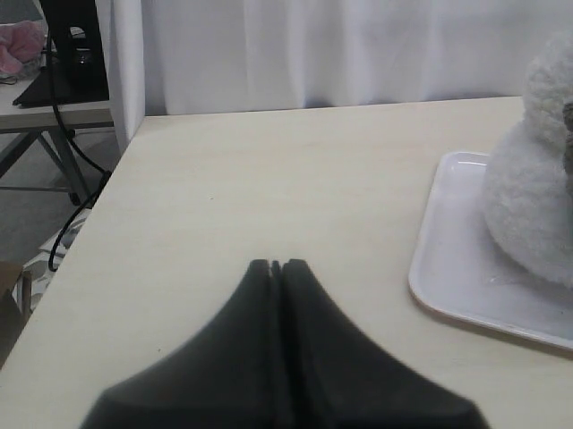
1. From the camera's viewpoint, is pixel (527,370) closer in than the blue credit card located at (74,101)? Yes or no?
No blue credit card in view.
